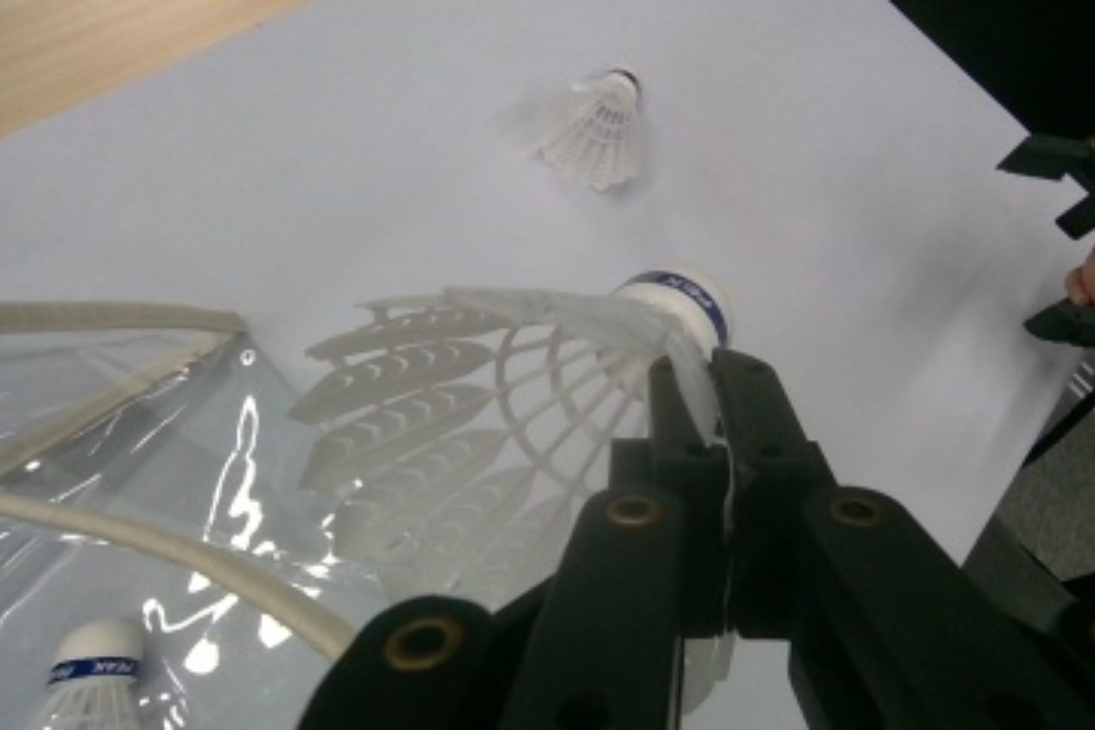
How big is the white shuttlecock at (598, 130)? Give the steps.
Physical size ≈ 5.9 cm
Endpoints: (545, 130), (640, 130)
Size in the image = 640 − 545 = 95 px
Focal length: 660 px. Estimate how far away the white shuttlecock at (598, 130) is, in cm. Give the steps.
Distance = focal length × physical size / size in the image = 660 × 5.9 / 95 = 41.0 cm
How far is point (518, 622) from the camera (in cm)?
6.4
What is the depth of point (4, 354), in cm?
28.1
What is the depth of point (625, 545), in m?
0.066
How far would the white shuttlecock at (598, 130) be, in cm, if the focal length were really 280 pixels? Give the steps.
Distance = focal length × physical size / size in the image = 280 × 5.9 / 95 = 17.4 cm
